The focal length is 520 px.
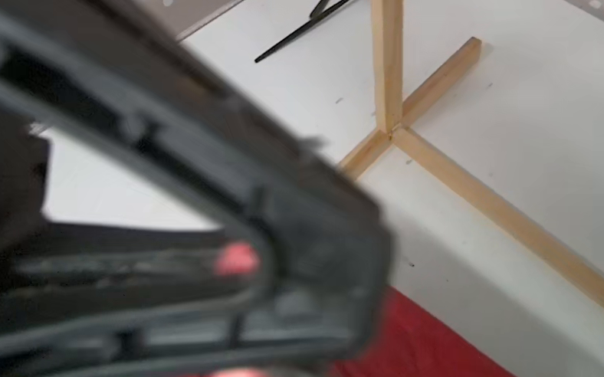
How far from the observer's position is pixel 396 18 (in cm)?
38.7

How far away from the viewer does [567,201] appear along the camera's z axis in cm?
45.7

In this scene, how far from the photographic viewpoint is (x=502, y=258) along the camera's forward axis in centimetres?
43.8

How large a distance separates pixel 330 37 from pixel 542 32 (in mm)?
225

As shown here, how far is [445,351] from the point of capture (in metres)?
0.294

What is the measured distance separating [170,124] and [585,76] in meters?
0.557

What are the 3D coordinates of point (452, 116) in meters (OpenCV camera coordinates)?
(0.147, -0.068, 0.512)

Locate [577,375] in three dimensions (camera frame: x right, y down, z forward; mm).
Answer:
(193, 120, 392)

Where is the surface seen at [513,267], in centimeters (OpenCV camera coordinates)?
(16.9, 5.6, 43.3)

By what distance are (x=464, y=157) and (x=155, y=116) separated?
0.465 meters

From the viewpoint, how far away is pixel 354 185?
0.221 feet

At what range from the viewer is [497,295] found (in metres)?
0.424

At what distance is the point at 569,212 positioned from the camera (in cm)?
45.2

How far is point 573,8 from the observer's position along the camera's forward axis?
0.563 metres

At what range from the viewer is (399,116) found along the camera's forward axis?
1.591 feet
